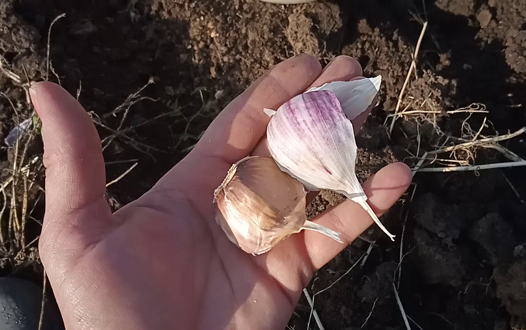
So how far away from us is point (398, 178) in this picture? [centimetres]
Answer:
29.7
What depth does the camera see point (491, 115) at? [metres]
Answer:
0.363
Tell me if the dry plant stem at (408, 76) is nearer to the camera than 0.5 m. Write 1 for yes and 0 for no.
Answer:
1
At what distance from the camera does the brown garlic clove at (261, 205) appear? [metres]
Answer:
0.286
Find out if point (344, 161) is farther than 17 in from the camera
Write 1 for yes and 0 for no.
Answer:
0
